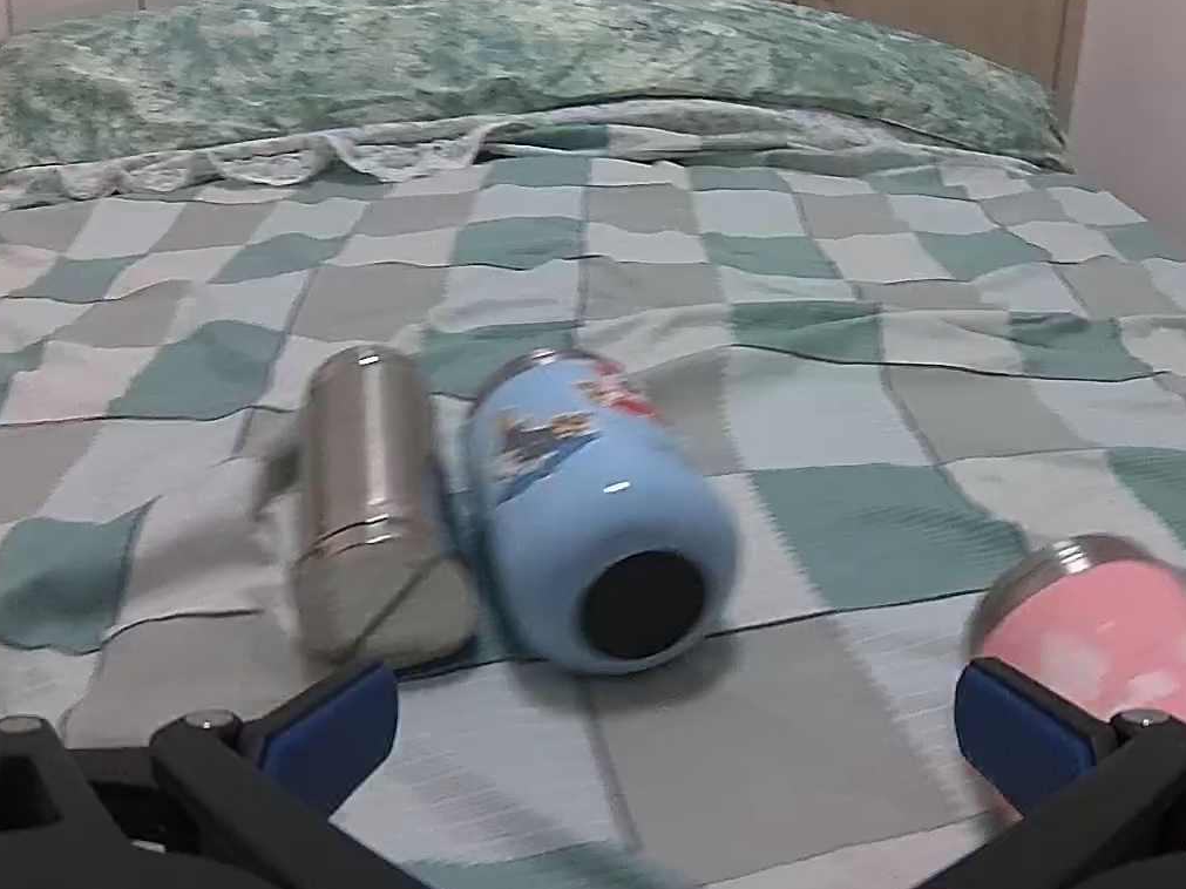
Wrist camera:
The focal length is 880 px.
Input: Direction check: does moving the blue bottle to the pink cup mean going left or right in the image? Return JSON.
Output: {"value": "right"}
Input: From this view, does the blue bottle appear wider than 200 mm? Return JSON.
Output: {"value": false}
